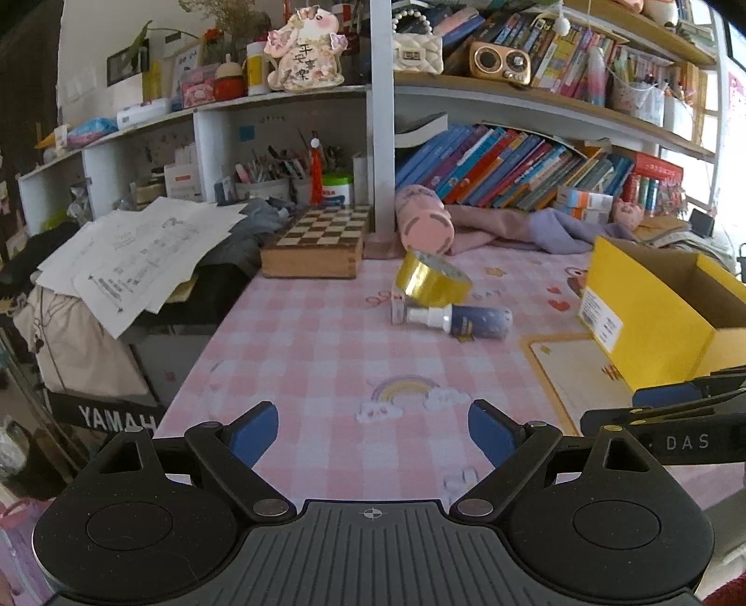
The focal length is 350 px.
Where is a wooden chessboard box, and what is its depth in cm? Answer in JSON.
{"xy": [317, 247], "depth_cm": 49.5}
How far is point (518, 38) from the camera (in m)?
0.531
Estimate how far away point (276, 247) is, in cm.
50.4
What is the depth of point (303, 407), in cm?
29.9
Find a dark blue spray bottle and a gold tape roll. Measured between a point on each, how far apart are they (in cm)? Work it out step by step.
Dark blue spray bottle: at (459, 321), depth ≈ 37.4 cm
Gold tape roll: at (431, 279), depth ≈ 39.3 cm
Difference in the image plane ≈ 5.5 cm
Depth difference = 39.3 - 37.4 = 1.9 cm
Total distance = √(difference in the image plane² + depth difference²) = √(5.5² + 1.9²) = 5.8 cm
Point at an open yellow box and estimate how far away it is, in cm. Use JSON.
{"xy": [653, 317], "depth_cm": 26.7}
